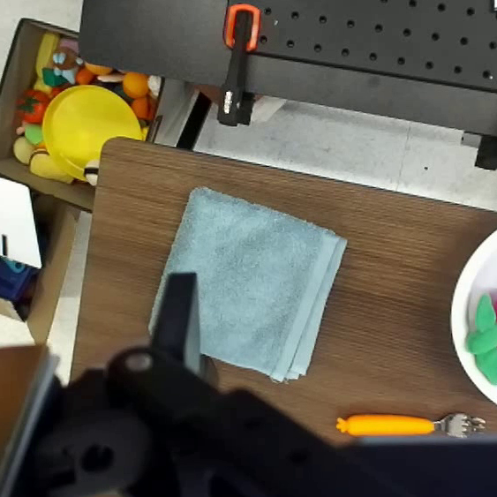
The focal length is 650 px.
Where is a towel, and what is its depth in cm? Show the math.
Pixel: (262, 257)
Opposite edges: (167, 259), (322, 311)
Size in the image = sqrt((322 - 167)**2 + (311 - 259)**2) = 163 px
Physical size ~ 16.6 cm
Depth = focal length * physical size / size in the image = 650 * 16.6 / 163 = 66.2 cm
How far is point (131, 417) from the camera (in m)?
0.11
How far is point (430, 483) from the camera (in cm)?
8.6
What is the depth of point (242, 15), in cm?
60.3
